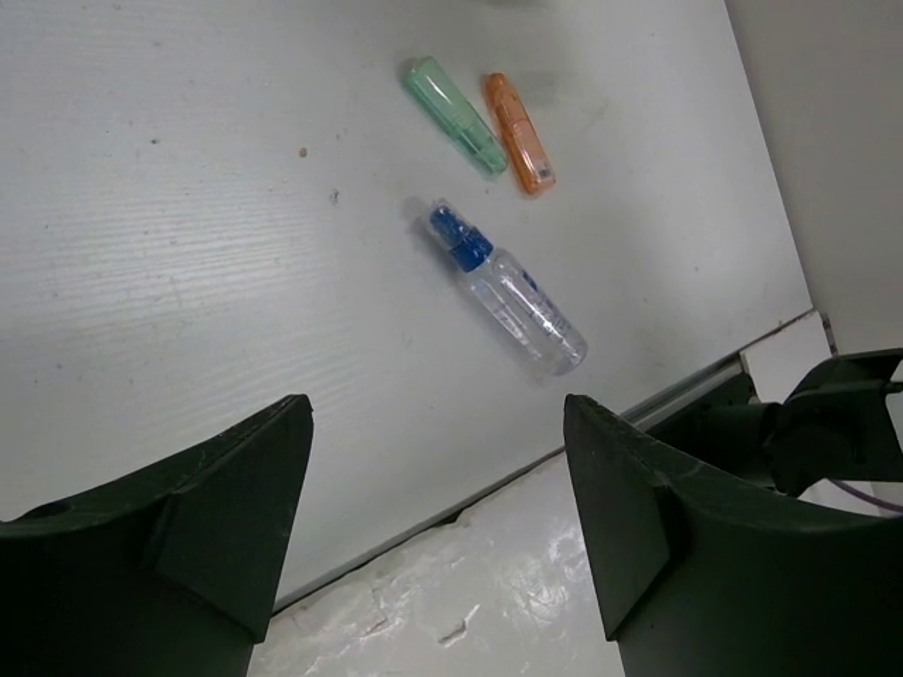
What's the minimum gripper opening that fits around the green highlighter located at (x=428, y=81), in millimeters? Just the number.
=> 25
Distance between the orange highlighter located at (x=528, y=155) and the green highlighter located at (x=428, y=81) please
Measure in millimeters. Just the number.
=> 83
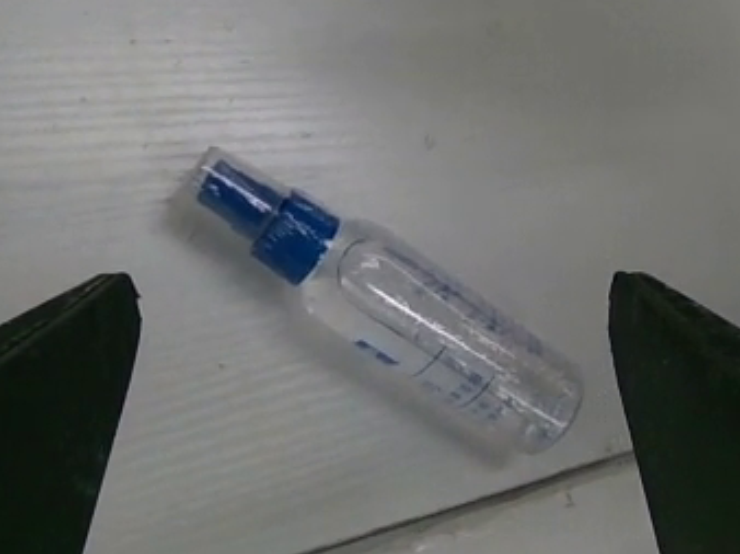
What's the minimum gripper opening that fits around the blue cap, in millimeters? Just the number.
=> 17
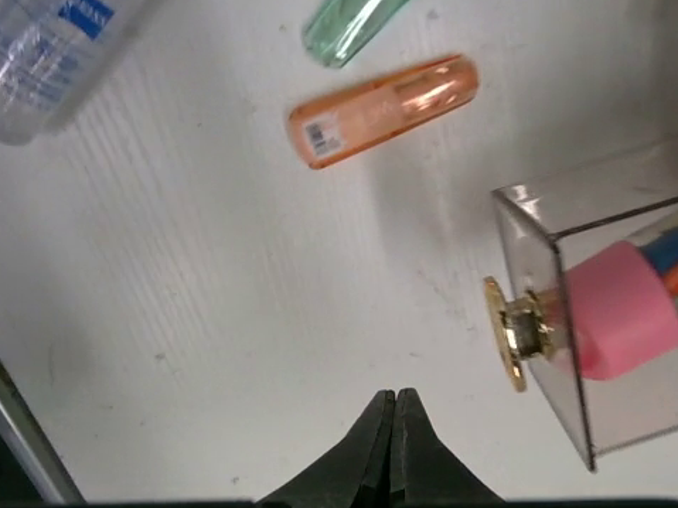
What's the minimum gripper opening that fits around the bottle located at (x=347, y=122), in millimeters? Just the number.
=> 24
